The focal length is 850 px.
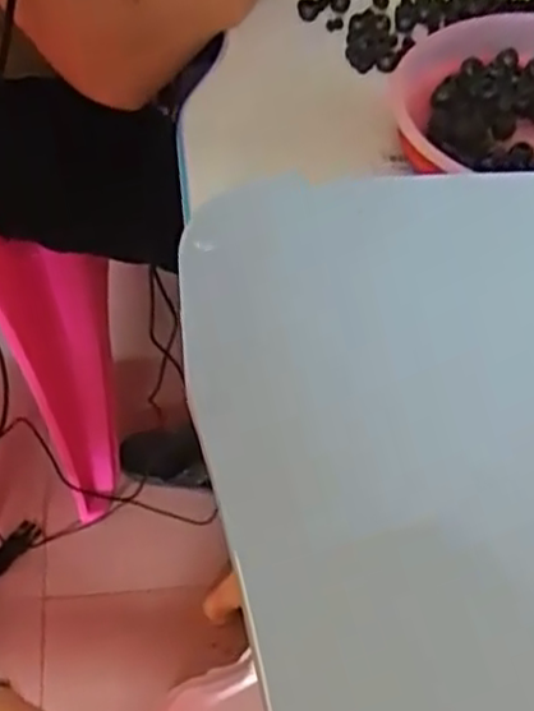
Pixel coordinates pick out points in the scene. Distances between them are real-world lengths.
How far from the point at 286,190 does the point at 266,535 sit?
0.549 feet

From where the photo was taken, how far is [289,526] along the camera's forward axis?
373 millimetres

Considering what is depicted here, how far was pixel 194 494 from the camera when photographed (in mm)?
1108

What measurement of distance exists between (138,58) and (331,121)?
0.144m

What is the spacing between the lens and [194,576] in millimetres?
1064

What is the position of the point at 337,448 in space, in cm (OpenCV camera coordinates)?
(3.2, 4.4, 38.8)

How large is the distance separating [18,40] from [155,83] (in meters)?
0.140

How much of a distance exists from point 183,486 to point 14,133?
21.66 inches

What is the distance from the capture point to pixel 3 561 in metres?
1.092

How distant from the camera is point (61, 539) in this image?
109.3 centimetres

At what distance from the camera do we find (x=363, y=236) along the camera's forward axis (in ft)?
1.344

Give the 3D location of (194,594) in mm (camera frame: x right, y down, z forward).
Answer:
(-93, 305, 1051)

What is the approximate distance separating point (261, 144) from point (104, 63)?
4.87 inches

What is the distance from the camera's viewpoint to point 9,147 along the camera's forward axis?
28.96 inches

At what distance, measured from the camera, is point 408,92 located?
0.602 metres

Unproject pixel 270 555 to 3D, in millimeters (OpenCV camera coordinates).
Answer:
(1, 89, 366)

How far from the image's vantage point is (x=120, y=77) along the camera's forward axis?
63.0 cm
